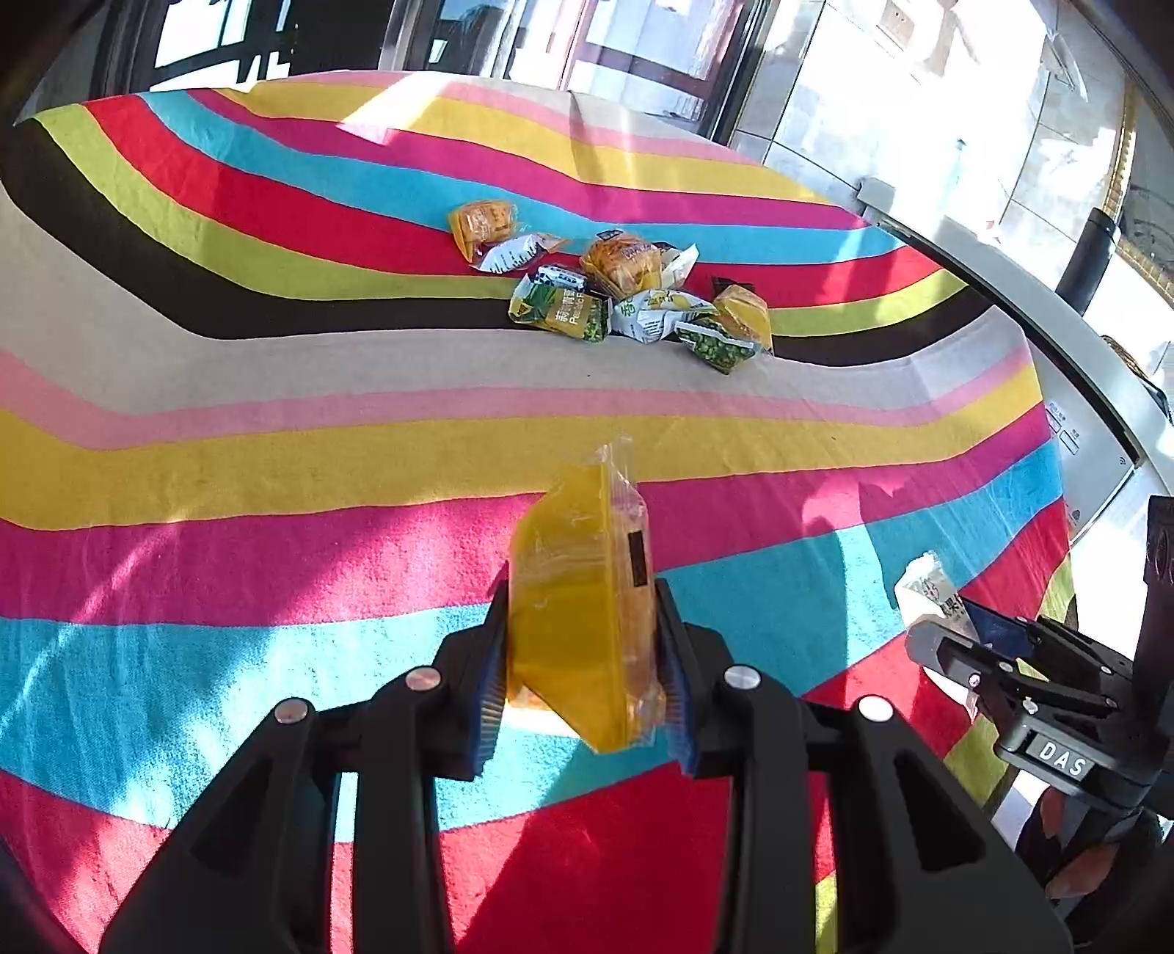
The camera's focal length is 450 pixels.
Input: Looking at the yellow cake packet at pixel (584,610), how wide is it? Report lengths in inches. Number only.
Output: 1.3
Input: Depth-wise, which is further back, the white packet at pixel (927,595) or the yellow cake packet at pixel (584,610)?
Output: white packet
